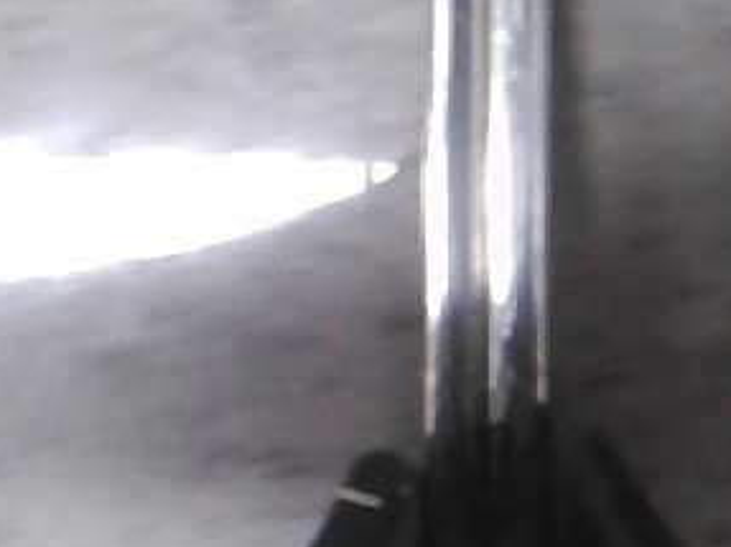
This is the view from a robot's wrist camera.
Pixel (482, 194) is how far from the camera (centimeters)? No need to be exact. Digits only.
12

Distance, pixel (49, 90) to pixel (482, 194) (centimeters)? No need to be exact. Digits only.
4

Along the viewing direction, how far away is pixel (258, 517) (centimeters)? No need to be exact. Digits only.
14

Compute the depth of pixel (154, 105) in camera coordinates. Answer in centimeters. No need to be exact. Digits only.
12

How far is pixel (59, 110) from pixel (666, 36) (centimeters)? No need to be exact. Digits only.
6

For this image, determine the depth of pixel (666, 36). Answer in centimeters. No need to be exact. Digits only.
12

Measure pixel (154, 105) to pixel (706, 220), straight line. Answer in centimeters. No need to be exact. Digits only.
6

